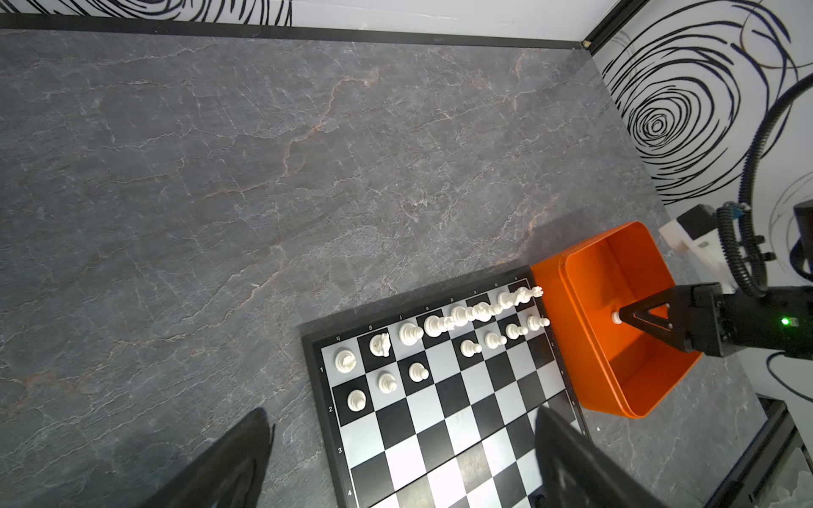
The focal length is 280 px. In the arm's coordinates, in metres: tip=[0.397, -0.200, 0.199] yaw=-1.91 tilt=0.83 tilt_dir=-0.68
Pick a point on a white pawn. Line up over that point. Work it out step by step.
White pawn: pixel (470, 348)
Spot straight below the gripper: (332, 381)
Offset right in the picture ≈ 0.138 m
Offset up in the picture ≈ 0.026 m
Picture right, in the arm's axes = (cos(yaw), sin(yaw)) = (cos(-1.91), sin(-1.91)) = (-0.333, -0.943)
Picture up, in the arm's axes = (-sin(yaw), cos(yaw)) = (0.943, -0.333)
Move = offset right · picture right + offset up · picture up = 0.138 · (-0.333, -0.943) + 0.026 · (0.943, -0.333) = (-0.021, -0.139) m
New position = tip + move = (0.397, -0.200) + (-0.021, -0.139) = (0.376, -0.339) m
Distance to move = √((-0.021)² + (-0.139)²) = 0.141 m
Lined up already (within 0.02 m)? 0.141 ≥ 0.02, so no
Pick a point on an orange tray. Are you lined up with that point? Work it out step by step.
Orange tray: pixel (625, 369)
Spot straight below the gripper: (332, 381)
Offset right in the picture ≈ 0.394 m
Offset up in the picture ≈ 0.001 m
Picture right, in the arm's axes = (cos(yaw), sin(yaw)) = (cos(-1.91), sin(-1.91)) = (-0.333, -0.943)
Picture up, in the arm's axes = (-sin(yaw), cos(yaw)) = (0.943, -0.333)
Move = offset right · picture right + offset up · picture up = 0.394 · (-0.333, -0.943) + 0.001 · (0.943, -0.333) = (-0.130, -0.372) m
New position = tip + move = (0.397, -0.200) + (-0.130, -0.372) = (0.267, -0.572) m
Distance to move = √((-0.130)² + (-0.372)²) = 0.394 m
Lined up (within 0.02 m)? 0.394 ≥ 0.02, so no
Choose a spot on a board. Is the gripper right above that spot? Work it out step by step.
Board: pixel (436, 445)
Spot straight below the gripper: (332, 381)
Offset right in the picture ≈ 0.099 m
Offset up in the picture ≈ -0.055 m
Picture right, in the arm's axes = (cos(yaw), sin(yaw)) = (cos(-1.91), sin(-1.91)) = (-0.333, -0.943)
Picture up, in the arm's axes = (-sin(yaw), cos(yaw)) = (0.943, -0.333)
Move = offset right · picture right + offset up · picture up = 0.099 · (-0.333, -0.943) + (-0.055) · (0.943, -0.333) = (-0.085, -0.075) m
New position = tip + move = (0.397, -0.200) + (-0.085, -0.075) = (0.312, -0.275) m
Distance to move = √((-0.085)² + (-0.075)²) = 0.113 m
Lined up (within 0.02 m)? 0.113 ≥ 0.02, so no
